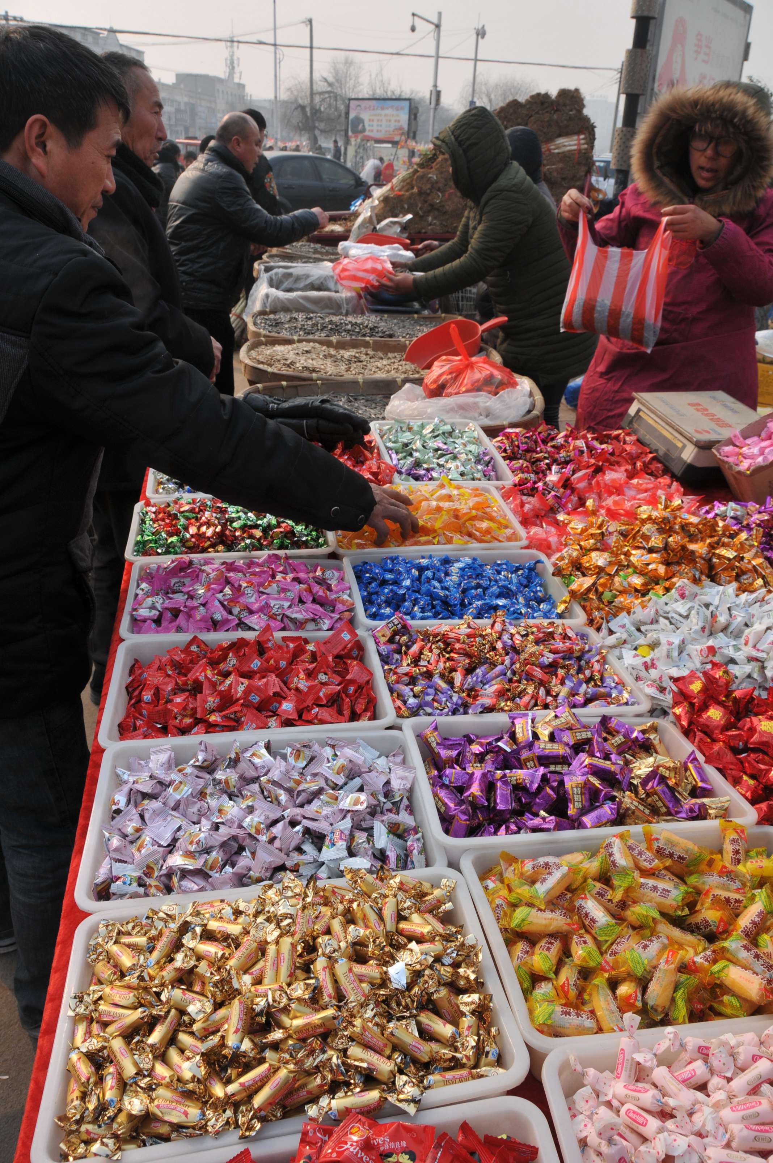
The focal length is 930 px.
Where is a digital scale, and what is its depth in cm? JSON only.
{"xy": [687, 428], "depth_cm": 194.9}
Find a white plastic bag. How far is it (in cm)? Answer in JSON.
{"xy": [461, 406], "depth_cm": 246.3}
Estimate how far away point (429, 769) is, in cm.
130.5
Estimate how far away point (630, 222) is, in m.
2.21
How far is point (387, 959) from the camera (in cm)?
101.2
